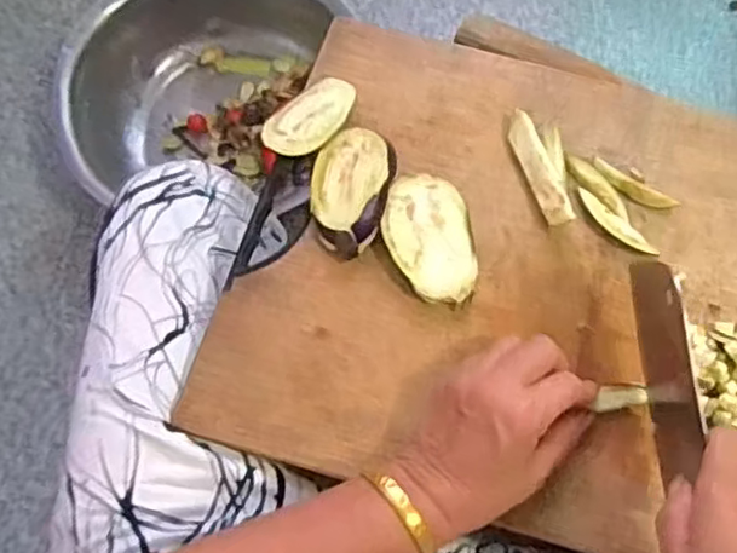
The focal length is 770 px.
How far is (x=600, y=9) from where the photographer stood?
968mm

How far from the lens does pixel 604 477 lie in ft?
1.435

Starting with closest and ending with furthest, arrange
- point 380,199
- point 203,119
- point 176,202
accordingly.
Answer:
point 380,199
point 176,202
point 203,119

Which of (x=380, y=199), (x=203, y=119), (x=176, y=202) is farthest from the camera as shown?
(x=203, y=119)

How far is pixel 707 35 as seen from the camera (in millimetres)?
941

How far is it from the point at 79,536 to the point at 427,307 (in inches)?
9.03

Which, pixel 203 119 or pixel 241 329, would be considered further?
pixel 203 119

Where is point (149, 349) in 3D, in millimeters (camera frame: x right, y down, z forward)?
(-130, 43, 495)

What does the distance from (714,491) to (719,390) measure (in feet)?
0.398

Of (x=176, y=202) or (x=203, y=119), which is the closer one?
(x=176, y=202)

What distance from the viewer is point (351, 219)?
476 millimetres

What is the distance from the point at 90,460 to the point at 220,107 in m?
0.594

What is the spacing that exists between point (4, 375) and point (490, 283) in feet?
2.083

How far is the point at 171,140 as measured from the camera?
3.207 ft

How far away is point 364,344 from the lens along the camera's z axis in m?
0.479

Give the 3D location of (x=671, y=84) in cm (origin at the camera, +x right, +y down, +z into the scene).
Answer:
(38.6, -24.6, 93.1)

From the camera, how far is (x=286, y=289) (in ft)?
1.610

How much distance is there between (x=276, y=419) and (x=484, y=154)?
8.39 inches

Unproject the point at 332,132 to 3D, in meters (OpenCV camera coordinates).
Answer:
(-0.021, -0.094, 0.504)

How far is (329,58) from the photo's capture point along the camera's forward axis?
53.8 cm

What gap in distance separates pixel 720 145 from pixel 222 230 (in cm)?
34.5

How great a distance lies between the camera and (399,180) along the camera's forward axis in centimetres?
48.9
